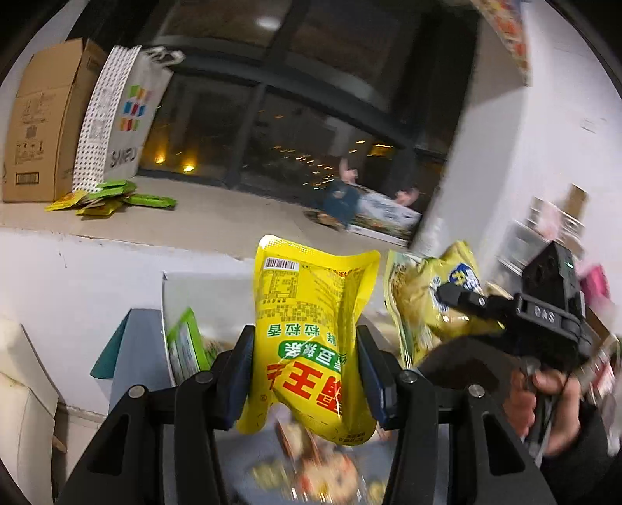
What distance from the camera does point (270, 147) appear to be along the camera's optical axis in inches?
32.10

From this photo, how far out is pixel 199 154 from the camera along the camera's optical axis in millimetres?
742

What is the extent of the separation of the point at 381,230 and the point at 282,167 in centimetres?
45.4

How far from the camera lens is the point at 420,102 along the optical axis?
2.801 feet

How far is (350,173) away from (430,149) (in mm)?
438

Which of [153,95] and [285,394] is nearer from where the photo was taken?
[285,394]

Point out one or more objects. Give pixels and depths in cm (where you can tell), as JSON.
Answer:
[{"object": "open white box", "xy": [194, 287], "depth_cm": 32.9}, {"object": "bright yellow pouch", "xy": [311, 330], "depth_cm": 10.7}, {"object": "cardboard carton", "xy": [39, 128]}, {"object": "dotted paper bag", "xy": [120, 113]}, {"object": "green packet", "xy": [186, 345]}, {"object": "yellow-green chip bag", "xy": [423, 306]}]

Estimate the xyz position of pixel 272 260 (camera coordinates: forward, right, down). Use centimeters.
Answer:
(13.3, -1.9, -0.5)

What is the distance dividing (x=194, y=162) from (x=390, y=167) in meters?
0.866

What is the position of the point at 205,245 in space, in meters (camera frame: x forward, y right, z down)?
(0.387, -0.176, -0.041)

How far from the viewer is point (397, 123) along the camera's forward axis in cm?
88.2

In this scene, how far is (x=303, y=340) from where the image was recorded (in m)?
0.103

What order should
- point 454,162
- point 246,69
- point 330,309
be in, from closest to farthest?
1. point 330,309
2. point 246,69
3. point 454,162

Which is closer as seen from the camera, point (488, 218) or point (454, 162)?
point (488, 218)

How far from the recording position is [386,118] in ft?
2.804

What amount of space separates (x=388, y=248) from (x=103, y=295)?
836 millimetres

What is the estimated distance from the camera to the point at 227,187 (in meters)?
0.822

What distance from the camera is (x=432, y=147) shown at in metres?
0.905
